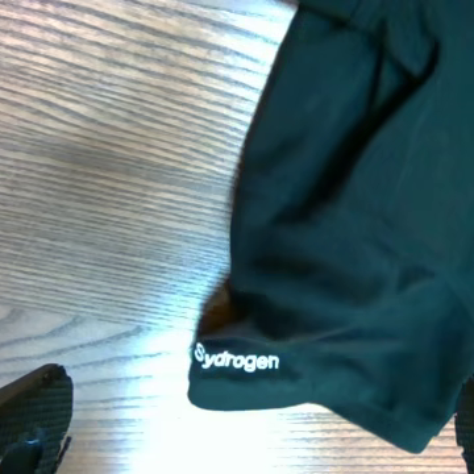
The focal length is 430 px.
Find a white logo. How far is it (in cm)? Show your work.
Location: (253, 362)
Endpoints: (194, 354), (277, 368)
Span in the image = sqrt((277 - 194)^2 + (368 - 354)^2) = 84 px
True span: about 4.7 cm
Distance = focal length * true span / span in the image = 430 * 4.7 / 84 = 24.1 cm
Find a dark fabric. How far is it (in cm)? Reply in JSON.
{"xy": [460, 219], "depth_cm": 23.4}
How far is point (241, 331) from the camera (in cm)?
22.2
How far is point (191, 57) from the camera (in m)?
0.192
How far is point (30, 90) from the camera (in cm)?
18.9
